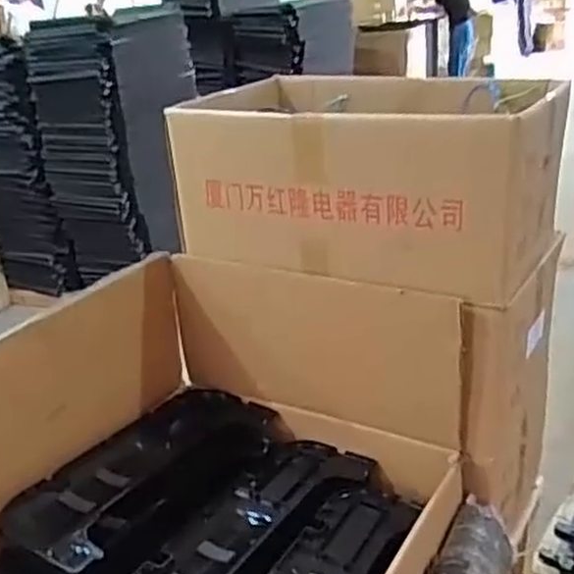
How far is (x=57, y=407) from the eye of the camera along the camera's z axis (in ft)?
3.463

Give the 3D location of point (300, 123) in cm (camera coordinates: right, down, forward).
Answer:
(1.9, -22.9, 104.4)

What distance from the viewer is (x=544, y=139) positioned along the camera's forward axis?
1.041 meters

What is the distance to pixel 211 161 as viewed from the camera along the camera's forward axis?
114.1cm

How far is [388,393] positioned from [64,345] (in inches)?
19.46

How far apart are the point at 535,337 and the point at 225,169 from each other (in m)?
0.567

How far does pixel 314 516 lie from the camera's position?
1083 millimetres

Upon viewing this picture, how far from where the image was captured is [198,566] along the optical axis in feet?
3.215

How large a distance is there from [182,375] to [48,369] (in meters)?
0.332

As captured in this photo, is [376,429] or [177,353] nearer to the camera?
[376,429]

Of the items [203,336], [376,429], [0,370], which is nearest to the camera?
[0,370]

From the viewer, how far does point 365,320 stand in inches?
43.99

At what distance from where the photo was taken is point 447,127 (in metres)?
0.957

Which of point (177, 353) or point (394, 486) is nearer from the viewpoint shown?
point (394, 486)

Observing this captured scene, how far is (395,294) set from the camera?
1060 mm

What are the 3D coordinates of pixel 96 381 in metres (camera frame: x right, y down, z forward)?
(-0.291, 0.144, 1.116)

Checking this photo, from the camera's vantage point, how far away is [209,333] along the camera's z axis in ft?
4.218

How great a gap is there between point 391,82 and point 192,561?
2.877 feet

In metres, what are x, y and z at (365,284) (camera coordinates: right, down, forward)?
(0.116, -0.004, 1.084)

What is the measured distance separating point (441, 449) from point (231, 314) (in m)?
0.416

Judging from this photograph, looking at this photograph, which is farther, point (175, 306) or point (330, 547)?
point (175, 306)

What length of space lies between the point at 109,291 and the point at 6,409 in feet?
0.756

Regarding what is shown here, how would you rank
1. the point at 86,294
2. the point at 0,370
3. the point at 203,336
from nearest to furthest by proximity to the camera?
the point at 0,370 → the point at 86,294 → the point at 203,336
